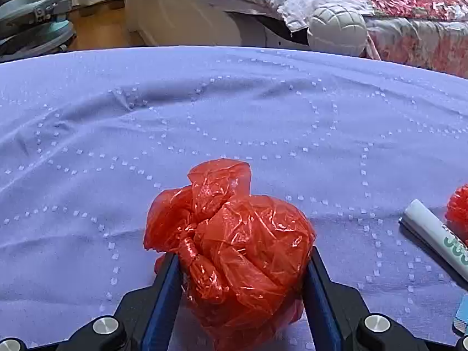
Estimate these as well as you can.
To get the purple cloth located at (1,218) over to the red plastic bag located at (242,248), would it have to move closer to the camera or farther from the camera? closer
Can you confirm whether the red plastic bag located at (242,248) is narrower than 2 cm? nope
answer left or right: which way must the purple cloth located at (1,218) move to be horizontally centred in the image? right
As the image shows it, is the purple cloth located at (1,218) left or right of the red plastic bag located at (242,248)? left
